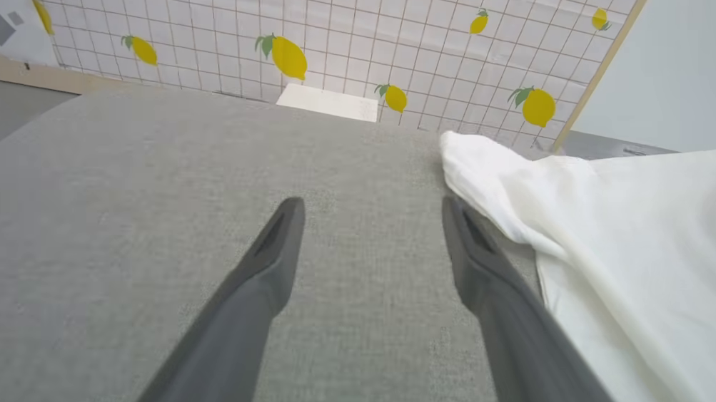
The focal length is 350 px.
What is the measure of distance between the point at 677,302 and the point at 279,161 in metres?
0.28

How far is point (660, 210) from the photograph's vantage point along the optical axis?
10.99 inches

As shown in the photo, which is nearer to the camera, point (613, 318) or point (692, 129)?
point (613, 318)

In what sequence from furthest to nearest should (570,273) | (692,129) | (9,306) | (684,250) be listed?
(692,129)
(684,250)
(570,273)
(9,306)

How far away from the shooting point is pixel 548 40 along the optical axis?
701mm

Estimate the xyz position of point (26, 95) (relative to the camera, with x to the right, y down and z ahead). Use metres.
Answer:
(-0.875, -0.277, 0.869)

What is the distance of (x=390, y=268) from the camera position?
200mm

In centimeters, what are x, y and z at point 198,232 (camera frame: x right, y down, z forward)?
(-9.3, 1.8, 20.1)

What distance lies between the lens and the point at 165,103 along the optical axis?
1.009 ft

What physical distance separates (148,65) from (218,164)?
75.3 centimetres

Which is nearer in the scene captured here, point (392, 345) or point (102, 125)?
point (392, 345)

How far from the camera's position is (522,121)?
0.83 meters

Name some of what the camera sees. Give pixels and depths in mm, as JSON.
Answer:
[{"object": "lemon-patterned panel", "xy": [332, 11], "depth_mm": 693}]

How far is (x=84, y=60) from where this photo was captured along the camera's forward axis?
0.81 m

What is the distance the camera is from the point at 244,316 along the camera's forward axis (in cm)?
7.2

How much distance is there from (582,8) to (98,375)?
2.886 ft

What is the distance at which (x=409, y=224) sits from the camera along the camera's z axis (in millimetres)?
228

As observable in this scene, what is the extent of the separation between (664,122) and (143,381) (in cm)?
136.4
